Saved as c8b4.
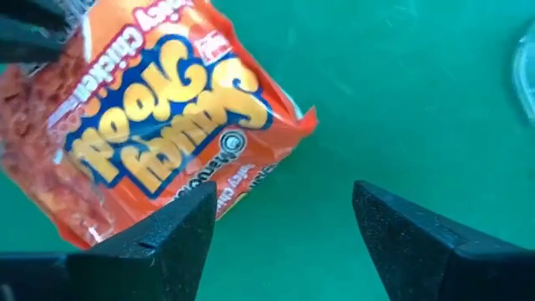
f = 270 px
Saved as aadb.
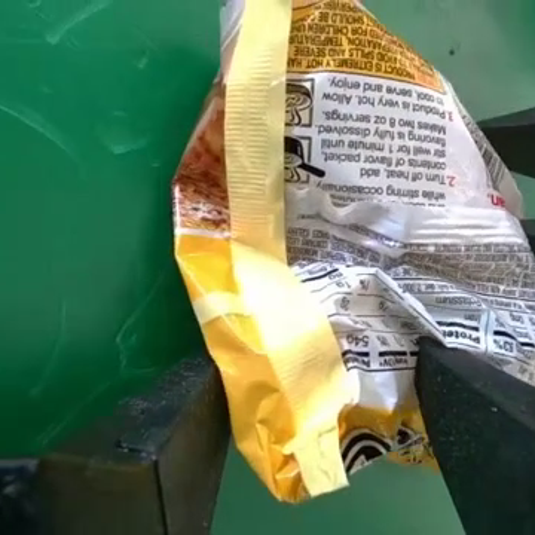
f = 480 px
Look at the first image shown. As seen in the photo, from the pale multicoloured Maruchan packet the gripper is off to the right.
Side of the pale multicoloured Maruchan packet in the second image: right.
